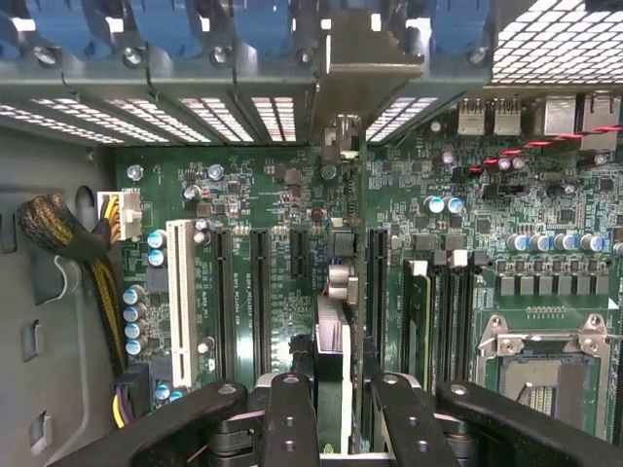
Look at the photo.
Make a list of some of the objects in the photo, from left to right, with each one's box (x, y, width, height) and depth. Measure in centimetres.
blue plastic clip: [26, 0, 86, 61], 7.6 cm
green computer motherboard: [115, 135, 508, 305], 20.5 cm
silver cylindrical capacitor: [122, 284, 24, 21], 19.6 cm
silver cylindrical capacitor: [123, 303, 23, 20], 19.7 cm
silver cylindrical capacitor: [125, 318, 22, 22], 19.8 cm
silver cylindrical capacitor: [126, 336, 22, 20], 19.9 cm
blue plastic clip: [130, 0, 74, 58], 7.6 cm
silver cylindrical capacitor: [146, 230, 20, 19], 19.4 cm
white PCI slot: [165, 220, 34, 167], 18.8 cm
black PCIe slot: [212, 230, 25, 148], 20.5 cm
blue plastic clip: [233, 0, 61, 56], 7.6 cm
black PCIe slot: [250, 229, 22, 149], 19.8 cm
black PCIe slot: [366, 229, 22, 136], 19.7 cm
blue plastic clip: [431, 0, 59, 54], 7.9 cm
silver cylindrical capacitor: [506, 234, 23, 18], 19.7 cm
silver cylindrical capacitor: [530, 234, 20, 18], 19.8 cm
silver cylindrical capacitor: [554, 234, 22, 17], 19.7 cm
silver cylindrical capacitor: [580, 234, 25, 18], 19.9 cm

